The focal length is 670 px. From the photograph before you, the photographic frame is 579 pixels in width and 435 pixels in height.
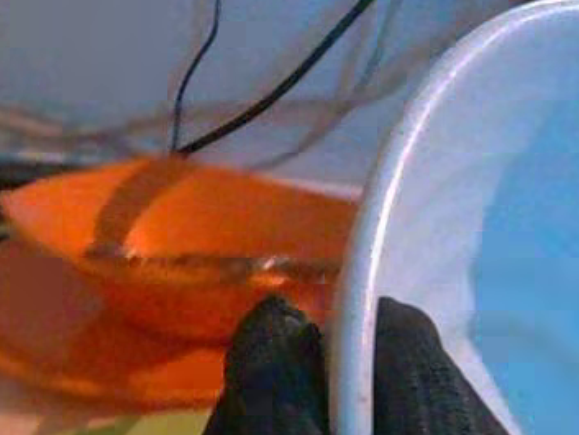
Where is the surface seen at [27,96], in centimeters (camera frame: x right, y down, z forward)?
(-18.6, -8.5, 47.8)

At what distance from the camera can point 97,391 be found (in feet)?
0.912

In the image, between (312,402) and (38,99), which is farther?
(38,99)

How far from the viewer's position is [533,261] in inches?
5.76

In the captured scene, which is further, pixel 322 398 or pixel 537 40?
pixel 537 40

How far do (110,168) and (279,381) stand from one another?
36.0 cm

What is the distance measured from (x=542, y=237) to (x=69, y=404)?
0.698 feet

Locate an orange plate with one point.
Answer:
[102,357]

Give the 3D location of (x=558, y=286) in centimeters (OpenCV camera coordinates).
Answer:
(6.0, 1.6, 15.0)

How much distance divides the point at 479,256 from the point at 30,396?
8.59 inches

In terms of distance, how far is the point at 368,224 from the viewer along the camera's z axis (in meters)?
0.077

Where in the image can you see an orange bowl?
(164,260)

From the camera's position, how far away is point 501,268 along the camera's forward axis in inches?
5.61

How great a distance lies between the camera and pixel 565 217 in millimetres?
145

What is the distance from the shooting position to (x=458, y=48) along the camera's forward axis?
0.092 meters

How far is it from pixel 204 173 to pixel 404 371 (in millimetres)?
370

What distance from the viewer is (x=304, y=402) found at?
66 mm

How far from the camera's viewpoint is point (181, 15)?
1.521ft

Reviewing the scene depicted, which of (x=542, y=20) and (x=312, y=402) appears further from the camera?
(x=542, y=20)
